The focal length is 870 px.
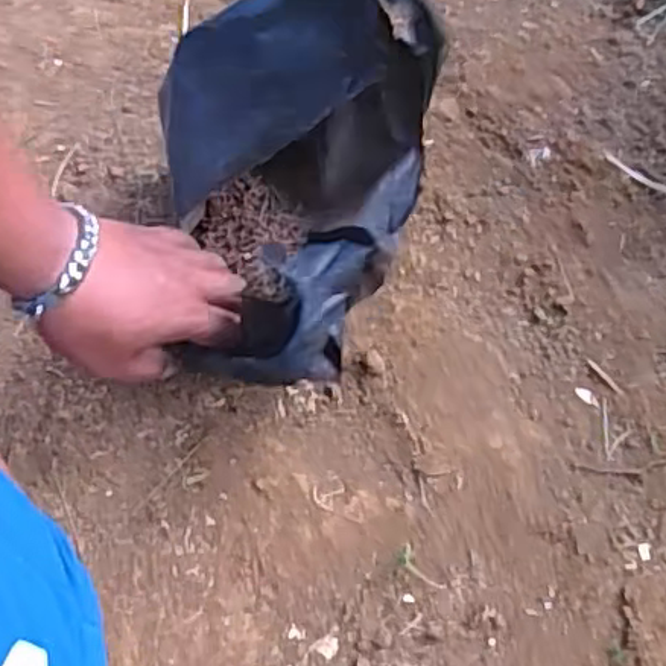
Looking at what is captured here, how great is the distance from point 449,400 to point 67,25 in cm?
46.9

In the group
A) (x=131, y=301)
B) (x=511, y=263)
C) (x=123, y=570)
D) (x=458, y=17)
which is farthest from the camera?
(x=458, y=17)

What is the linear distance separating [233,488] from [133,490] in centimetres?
6.6

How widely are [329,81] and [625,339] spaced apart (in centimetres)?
25.9

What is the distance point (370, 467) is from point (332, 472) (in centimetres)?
2.5

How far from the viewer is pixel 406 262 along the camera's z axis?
2.010 ft

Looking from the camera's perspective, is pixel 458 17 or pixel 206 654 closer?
pixel 206 654

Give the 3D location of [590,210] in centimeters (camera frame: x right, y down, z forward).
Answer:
(18.5, -8.8, 60.8)

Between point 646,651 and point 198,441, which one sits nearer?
point 646,651

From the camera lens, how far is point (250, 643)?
1.749 ft

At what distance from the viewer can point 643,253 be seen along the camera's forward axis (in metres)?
0.591

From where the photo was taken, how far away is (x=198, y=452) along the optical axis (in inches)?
22.89

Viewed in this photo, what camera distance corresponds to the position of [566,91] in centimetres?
64.6

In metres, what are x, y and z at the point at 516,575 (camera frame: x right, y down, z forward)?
(0.112, 0.146, 0.528)

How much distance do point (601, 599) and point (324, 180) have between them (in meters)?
0.329

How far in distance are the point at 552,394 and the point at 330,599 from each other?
0.632ft

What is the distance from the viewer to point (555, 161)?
2.057ft

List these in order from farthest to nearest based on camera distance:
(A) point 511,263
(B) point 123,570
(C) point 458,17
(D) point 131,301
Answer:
(C) point 458,17, (A) point 511,263, (B) point 123,570, (D) point 131,301

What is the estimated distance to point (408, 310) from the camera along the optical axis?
0.599 meters

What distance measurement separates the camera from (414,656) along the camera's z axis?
51.8 cm

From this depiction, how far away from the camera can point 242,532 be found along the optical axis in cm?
55.7

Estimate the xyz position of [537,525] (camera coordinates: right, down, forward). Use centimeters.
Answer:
(12.7, 11.8, 53.6)

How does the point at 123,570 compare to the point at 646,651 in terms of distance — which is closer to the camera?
the point at 646,651
